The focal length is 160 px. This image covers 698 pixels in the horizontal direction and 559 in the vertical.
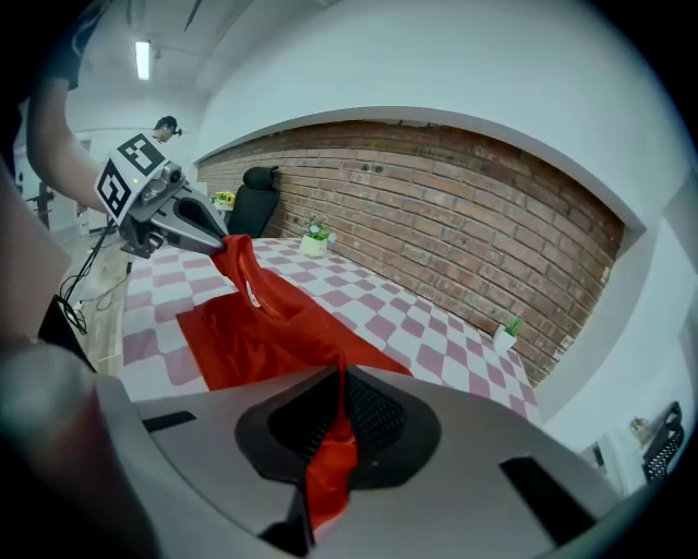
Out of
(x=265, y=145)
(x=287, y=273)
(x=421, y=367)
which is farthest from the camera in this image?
(x=265, y=145)

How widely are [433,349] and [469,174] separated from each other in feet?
2.02

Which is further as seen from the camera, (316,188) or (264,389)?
(316,188)

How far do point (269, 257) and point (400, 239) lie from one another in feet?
1.72

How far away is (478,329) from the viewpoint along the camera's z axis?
0.53 metres

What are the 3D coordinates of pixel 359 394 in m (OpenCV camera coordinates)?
(0.010, 0.067, 0.090)

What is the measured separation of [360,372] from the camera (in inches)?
3.83

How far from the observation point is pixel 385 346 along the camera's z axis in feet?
1.09

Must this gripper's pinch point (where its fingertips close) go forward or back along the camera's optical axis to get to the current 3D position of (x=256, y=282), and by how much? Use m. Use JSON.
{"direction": "forward", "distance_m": 0.061}

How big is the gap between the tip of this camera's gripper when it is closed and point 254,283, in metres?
0.12

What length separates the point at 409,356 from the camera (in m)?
0.32

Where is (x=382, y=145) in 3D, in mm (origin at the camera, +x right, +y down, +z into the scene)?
(170, -617, 587)

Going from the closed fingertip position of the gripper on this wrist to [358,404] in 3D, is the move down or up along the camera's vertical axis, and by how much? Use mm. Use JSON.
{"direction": "down", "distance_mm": 21}

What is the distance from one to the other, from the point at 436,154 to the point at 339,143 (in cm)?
48.6

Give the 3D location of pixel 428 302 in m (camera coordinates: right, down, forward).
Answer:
(0.336, 0.068, 0.611)

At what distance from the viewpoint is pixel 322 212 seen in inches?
33.36

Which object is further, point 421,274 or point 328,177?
point 328,177

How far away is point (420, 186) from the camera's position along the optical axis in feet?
1.82

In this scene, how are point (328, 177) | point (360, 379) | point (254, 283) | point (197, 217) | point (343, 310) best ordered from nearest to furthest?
point (360, 379)
point (254, 283)
point (197, 217)
point (343, 310)
point (328, 177)

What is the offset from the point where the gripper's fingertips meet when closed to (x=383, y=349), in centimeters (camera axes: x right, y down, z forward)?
(8.9, 7.9, 21.6)

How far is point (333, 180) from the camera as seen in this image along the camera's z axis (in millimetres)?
766

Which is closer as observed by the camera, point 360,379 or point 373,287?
point 360,379

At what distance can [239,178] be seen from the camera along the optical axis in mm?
1324

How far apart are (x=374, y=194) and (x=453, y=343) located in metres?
0.65

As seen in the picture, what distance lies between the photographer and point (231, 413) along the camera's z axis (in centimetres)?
4.6

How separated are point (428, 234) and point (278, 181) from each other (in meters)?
1.03

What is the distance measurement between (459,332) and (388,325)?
281 millimetres
